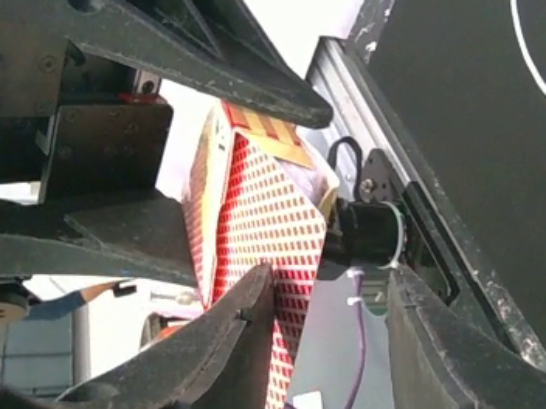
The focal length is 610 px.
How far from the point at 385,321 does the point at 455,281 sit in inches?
4.93

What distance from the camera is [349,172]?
26.96 inches

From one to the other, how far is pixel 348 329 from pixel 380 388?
3.48 inches

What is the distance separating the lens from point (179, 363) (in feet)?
0.285

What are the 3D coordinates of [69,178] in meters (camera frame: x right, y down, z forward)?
(-0.076, -0.010, 0.237)

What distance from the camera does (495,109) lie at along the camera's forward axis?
18.22 inches

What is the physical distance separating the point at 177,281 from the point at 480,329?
331mm

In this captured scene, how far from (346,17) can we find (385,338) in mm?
385

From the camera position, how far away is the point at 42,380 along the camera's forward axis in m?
2.439

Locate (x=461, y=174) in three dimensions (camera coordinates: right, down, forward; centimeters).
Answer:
(16.0, -2.6, 50.3)

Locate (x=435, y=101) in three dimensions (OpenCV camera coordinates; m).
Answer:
(0.148, -0.094, 0.543)

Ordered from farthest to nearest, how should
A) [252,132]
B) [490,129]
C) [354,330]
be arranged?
[354,330] > [490,129] > [252,132]

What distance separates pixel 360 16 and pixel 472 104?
25.2 cm

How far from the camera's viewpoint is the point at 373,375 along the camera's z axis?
631 mm

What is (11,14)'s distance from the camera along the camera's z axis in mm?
177

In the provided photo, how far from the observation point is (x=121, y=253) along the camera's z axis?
8.62 inches

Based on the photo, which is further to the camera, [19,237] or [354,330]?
[354,330]

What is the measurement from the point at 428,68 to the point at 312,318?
0.364 meters

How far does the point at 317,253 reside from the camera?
0.136m

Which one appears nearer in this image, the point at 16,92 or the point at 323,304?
the point at 16,92

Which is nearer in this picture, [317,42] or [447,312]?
[447,312]

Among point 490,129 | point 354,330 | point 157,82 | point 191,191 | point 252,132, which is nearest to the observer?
point 252,132

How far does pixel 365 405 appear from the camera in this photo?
64.2cm
